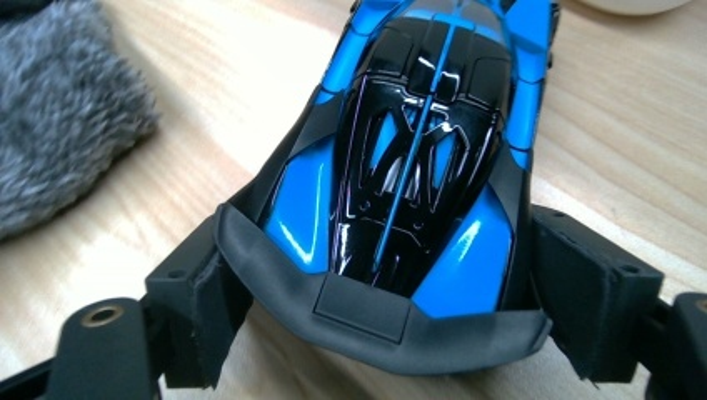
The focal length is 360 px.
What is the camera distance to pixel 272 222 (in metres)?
0.08

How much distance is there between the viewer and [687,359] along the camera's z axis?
51 millimetres

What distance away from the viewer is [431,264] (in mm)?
73

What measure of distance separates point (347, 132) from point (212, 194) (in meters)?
0.06

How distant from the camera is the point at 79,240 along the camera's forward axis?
4.24 inches

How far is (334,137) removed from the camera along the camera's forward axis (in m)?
0.08

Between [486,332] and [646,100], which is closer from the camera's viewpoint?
[486,332]

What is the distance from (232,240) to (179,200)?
5.4 cm

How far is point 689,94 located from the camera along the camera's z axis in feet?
0.45

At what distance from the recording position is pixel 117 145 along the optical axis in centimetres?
11.8

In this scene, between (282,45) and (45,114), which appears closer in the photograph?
(45,114)

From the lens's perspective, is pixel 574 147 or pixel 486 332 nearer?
pixel 486 332

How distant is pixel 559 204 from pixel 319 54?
0.10m

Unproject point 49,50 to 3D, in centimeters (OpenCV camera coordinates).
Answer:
(-9.2, -4.5, 10.9)

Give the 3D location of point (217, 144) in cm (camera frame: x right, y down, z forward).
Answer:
(-4.6, -1.9, 12.4)

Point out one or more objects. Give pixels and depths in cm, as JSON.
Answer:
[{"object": "blue toy car", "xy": [417, 192], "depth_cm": 7.5}]

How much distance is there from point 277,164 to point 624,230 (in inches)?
4.21

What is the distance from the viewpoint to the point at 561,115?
0.13 m
